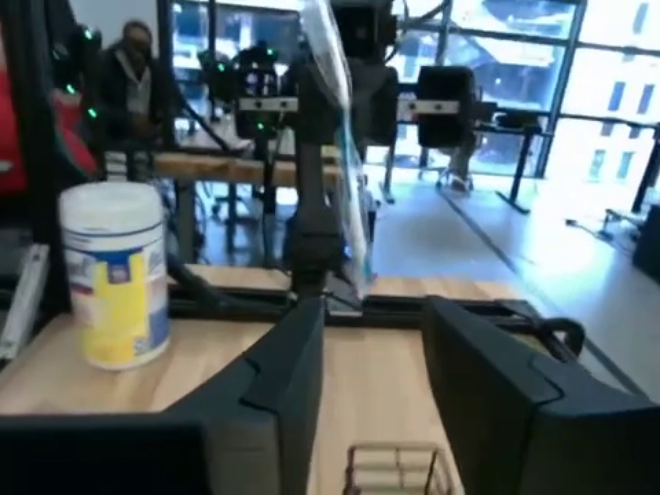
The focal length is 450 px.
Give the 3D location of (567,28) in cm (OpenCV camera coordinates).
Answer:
(236.5, -218.5, 434.2)

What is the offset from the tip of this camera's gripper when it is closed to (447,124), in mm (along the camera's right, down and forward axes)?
(78, -112, 231)

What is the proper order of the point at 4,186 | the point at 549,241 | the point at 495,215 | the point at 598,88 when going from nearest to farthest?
the point at 4,186 → the point at 549,241 → the point at 495,215 → the point at 598,88

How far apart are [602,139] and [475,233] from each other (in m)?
2.40

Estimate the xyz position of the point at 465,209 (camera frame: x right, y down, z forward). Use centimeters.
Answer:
(121.3, -34.0, 397.3)

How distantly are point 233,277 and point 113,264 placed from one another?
0.30 m

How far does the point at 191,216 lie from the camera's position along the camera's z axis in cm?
169.7

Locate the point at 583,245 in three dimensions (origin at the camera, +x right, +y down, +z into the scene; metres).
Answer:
(1.966, -0.017, 3.404)

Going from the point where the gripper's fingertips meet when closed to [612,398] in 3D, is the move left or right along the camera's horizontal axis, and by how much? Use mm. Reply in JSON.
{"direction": "right", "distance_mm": 27}

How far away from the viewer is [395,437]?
0.49m

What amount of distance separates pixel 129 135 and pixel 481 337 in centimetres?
189.3

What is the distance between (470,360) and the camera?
7.6cm

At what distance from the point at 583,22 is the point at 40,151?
17.002ft

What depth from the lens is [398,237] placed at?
322.0 centimetres

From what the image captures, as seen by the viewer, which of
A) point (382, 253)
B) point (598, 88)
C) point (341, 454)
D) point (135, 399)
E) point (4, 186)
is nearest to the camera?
point (341, 454)

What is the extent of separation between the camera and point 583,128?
15.233 ft

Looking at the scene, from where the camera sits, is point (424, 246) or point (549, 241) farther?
point (549, 241)

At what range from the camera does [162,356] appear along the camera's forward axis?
0.58 meters

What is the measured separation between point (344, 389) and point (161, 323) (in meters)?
0.24

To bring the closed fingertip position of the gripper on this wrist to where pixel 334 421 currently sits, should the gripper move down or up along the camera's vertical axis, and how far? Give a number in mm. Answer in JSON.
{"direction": "down", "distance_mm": 177}

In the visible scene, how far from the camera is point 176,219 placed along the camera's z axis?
1693 millimetres

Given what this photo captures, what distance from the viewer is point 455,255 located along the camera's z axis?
3.02 metres

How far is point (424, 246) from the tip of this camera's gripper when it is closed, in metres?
3.06

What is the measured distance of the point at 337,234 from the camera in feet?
2.10

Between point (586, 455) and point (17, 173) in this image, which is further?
point (17, 173)

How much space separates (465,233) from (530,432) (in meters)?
3.52

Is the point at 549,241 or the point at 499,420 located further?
the point at 549,241
